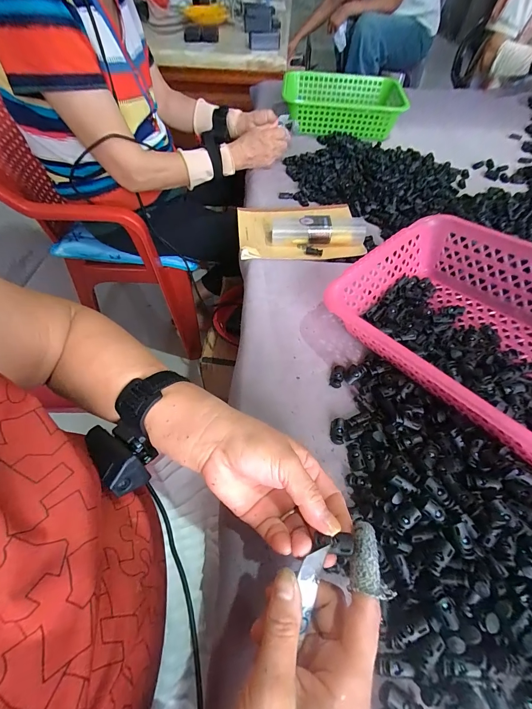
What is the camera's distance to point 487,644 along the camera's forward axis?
9.16 inches

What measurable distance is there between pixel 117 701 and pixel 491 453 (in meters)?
0.35

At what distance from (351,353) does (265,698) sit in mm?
321

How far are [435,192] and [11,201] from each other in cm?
82.9

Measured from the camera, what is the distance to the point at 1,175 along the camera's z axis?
0.66m

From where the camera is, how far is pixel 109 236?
740mm

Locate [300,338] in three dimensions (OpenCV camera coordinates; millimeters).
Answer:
(46, -21, 416)

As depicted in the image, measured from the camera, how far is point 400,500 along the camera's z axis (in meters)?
0.28

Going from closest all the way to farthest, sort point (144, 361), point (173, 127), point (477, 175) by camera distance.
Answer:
point (144, 361) → point (477, 175) → point (173, 127)

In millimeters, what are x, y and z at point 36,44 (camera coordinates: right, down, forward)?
(-333, -450, 456)

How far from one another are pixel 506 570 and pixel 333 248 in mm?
458

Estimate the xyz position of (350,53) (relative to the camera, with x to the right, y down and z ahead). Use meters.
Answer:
(0.445, -1.581, 1.652)

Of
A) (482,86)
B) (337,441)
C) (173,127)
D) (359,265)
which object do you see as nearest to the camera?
(337,441)

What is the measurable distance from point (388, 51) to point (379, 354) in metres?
2.14

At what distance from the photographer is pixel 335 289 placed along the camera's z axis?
382mm

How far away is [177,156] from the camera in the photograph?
0.62m

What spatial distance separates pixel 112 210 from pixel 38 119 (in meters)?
0.18

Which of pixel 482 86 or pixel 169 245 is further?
pixel 482 86

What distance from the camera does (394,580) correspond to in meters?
0.26

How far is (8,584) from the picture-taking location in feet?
0.51

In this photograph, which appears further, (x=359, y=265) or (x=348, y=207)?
(x=348, y=207)

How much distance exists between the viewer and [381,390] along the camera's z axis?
0.36 metres
